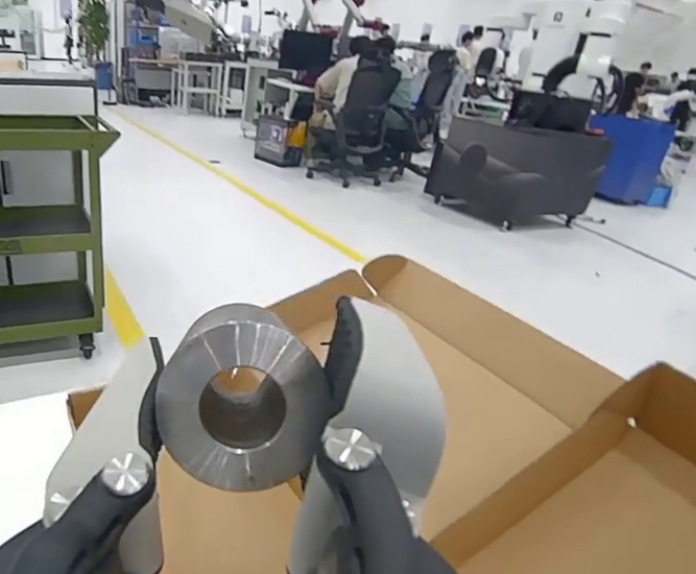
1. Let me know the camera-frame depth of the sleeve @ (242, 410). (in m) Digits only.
0.12
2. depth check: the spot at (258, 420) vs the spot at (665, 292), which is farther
spot at (665, 292)
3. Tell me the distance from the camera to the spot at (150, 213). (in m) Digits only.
2.86
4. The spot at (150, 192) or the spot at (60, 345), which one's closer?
spot at (60, 345)
